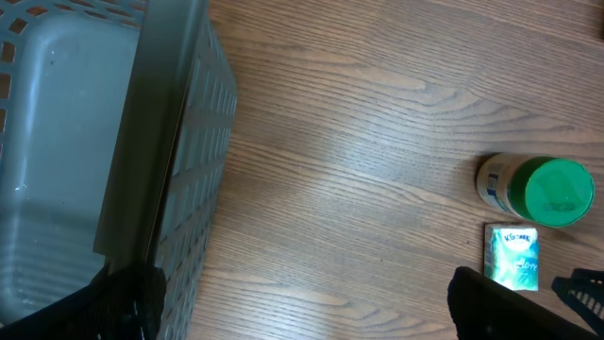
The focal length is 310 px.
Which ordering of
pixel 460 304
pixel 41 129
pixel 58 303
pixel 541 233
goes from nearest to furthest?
pixel 58 303 → pixel 460 304 → pixel 41 129 → pixel 541 233

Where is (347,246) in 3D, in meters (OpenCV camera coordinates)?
(0.056, 0.094, 0.383)

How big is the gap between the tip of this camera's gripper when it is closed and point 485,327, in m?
0.052

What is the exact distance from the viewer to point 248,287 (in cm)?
39.2

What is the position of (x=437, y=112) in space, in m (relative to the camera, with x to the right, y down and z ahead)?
(0.160, -0.069, 0.364)

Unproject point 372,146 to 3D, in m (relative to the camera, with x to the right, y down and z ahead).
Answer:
(0.083, -0.029, 0.369)

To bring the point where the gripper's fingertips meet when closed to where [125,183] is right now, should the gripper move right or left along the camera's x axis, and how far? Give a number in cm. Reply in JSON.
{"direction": "left", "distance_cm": 5.7}

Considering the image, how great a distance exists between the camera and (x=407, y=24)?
354 millimetres

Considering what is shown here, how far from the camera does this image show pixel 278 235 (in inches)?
15.08

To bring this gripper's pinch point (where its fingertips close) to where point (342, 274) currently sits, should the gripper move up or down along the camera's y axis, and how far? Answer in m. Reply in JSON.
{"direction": "down", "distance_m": 0.097}

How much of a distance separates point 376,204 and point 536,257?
7.58 inches

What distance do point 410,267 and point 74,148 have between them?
432mm

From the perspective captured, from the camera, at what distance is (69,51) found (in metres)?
0.347

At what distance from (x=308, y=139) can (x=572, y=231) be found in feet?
1.145

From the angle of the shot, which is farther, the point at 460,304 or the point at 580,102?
the point at 580,102

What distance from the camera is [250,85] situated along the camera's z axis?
36.3 centimetres

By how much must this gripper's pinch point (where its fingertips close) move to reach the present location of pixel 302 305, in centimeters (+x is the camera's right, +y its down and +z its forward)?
(0.0, 14.0, 29.8)

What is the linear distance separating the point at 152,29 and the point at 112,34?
1.056 ft

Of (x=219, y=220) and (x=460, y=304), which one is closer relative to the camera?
(x=460, y=304)

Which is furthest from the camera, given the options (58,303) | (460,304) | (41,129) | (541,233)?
(541,233)

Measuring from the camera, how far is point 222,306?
39.5 centimetres

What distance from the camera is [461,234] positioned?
0.380 m

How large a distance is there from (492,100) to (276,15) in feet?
0.897

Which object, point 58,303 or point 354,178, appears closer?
point 58,303

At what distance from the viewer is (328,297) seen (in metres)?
0.391

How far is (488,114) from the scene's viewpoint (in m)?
0.364

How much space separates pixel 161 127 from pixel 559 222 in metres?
0.354
